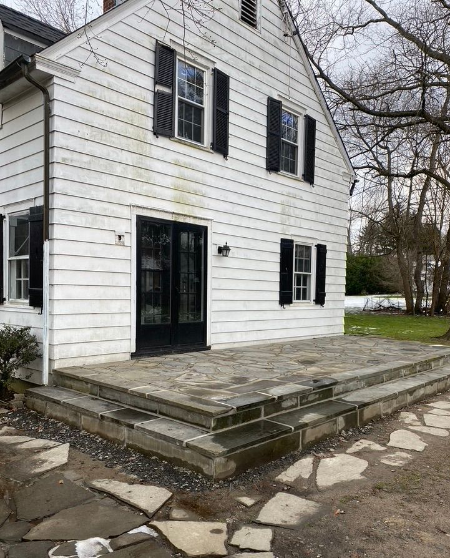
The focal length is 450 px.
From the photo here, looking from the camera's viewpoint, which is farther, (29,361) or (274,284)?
(274,284)

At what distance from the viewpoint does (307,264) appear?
32.0ft

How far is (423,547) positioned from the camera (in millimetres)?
2600

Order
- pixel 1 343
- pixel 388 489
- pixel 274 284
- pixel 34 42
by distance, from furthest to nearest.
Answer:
pixel 274 284, pixel 34 42, pixel 1 343, pixel 388 489

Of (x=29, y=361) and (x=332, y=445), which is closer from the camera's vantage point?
(x=332, y=445)

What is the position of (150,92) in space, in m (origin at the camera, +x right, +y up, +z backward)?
(-1.07, 2.67, -6.50)

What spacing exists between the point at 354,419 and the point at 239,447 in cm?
178

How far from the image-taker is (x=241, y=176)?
8023 millimetres

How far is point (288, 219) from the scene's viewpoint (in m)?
9.07

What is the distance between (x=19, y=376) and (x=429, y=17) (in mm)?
10363

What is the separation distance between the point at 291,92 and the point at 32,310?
6536mm

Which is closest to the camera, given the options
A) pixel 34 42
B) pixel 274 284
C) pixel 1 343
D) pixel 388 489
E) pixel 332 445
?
pixel 388 489

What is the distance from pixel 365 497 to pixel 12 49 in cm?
710

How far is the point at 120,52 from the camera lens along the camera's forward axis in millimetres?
6109

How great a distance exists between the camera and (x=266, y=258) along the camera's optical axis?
8.57m

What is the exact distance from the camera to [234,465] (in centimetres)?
341

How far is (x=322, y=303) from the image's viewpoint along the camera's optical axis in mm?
9930

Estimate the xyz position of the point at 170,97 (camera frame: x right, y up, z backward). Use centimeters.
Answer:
(-81, 268, -669)

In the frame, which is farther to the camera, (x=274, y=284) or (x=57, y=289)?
(x=274, y=284)

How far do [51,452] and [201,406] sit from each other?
1.36 metres

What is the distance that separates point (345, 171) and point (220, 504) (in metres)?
9.05

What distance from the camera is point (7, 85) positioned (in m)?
5.66

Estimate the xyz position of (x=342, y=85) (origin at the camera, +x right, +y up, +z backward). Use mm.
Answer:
(3130, 5169, -12109)
